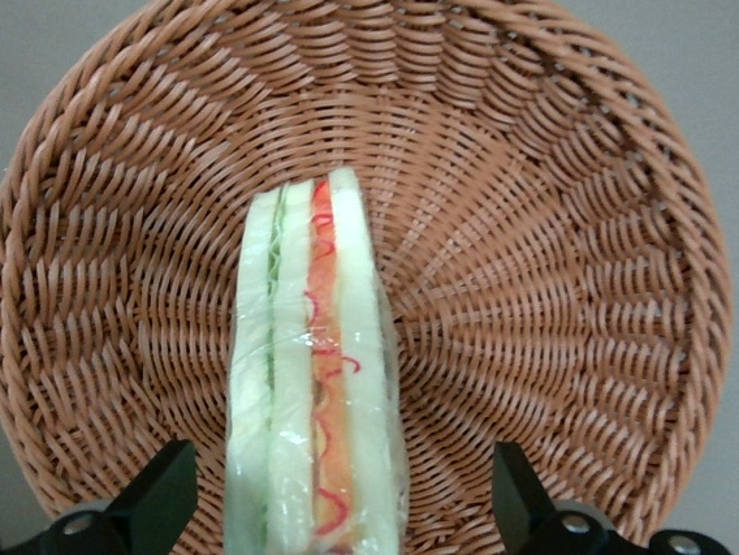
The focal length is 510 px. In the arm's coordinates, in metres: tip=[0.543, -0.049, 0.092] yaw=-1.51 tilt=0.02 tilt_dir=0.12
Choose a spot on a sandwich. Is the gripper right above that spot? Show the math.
Sandwich: pixel (311, 386)
Going straight down, the gripper lands at: (348, 450)
Error right in the picture ≈ -0.011 m
Error up in the picture ≈ 0.024 m
Picture right, in the arm's axes = (cos(yaw), sin(yaw)) = (cos(-1.51), sin(-1.51)) = (0.061, -0.998)
Picture up, in the arm's axes = (-sin(yaw), cos(yaw)) = (0.998, 0.061)
Move = error right * picture right + error up * picture up = -0.011 * (0.061, -0.998) + 0.024 * (0.998, 0.061) = (0.023, 0.012) m
Target = tip + move = (0.543, -0.049) + (0.023, 0.012) = (0.566, -0.037) m
Distance to move = sqrt(0.023^2 + 0.012^2) = 0.026 m
Lined up (within 0.02 m)? 0.026 >= 0.02, so no
